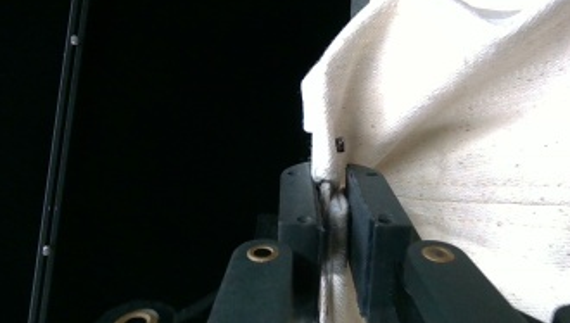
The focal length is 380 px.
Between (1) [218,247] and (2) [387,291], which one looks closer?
(2) [387,291]

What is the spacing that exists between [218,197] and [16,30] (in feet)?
2.156

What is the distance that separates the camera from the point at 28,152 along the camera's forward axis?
0.920 m

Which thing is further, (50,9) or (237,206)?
(237,206)

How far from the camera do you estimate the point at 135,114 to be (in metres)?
1.041

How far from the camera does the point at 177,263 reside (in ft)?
3.683

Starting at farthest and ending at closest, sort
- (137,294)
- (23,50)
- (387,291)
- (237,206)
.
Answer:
(237,206)
(137,294)
(23,50)
(387,291)

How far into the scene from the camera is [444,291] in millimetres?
61

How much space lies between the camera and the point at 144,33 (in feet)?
3.410

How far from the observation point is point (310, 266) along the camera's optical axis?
0.080 m

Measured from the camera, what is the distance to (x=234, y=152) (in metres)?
1.200

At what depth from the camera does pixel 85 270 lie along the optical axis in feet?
3.275

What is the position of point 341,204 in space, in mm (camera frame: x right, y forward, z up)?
(15, 97, -11)

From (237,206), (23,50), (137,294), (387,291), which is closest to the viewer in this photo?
(387,291)

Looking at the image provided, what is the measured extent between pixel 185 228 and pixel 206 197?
0.365 ft

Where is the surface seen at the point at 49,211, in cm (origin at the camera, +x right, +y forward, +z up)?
(-58.9, 94.5, -12.6)

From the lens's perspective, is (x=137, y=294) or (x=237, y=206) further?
(x=237, y=206)

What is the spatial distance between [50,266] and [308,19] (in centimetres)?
109.6

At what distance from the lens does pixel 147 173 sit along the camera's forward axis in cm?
106.7

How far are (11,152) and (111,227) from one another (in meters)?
0.294

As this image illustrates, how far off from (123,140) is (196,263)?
42.4 cm

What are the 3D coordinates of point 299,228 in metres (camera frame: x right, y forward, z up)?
(0.003, 0.079, -0.014)

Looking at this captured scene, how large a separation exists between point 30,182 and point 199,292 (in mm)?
558
